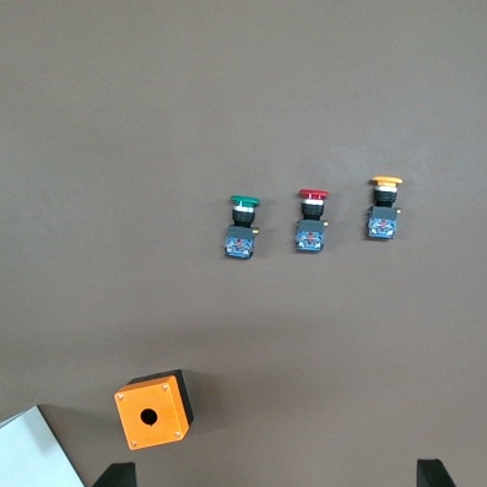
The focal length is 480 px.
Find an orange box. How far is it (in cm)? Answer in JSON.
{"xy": [153, 405], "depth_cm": 59.9}
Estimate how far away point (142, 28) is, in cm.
59.5
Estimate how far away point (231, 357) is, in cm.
65.5
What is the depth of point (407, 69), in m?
0.605
